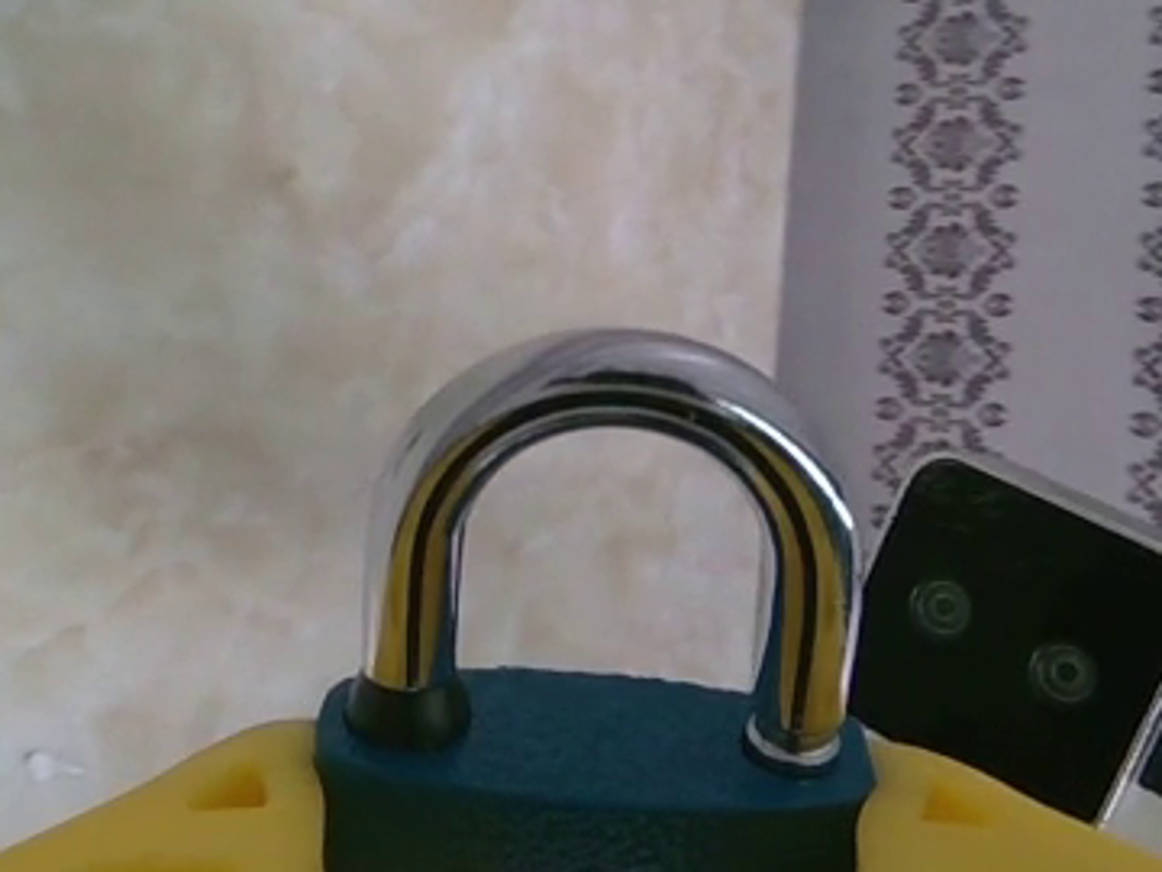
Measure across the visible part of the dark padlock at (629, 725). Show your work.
Physical span ≈ 3.5 cm
Edge pixels: (321, 725), (853, 725)
Span in the image = 853 − 321 = 532 px
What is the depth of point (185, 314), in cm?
30.9
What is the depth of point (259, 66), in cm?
32.8
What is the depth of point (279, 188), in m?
0.34
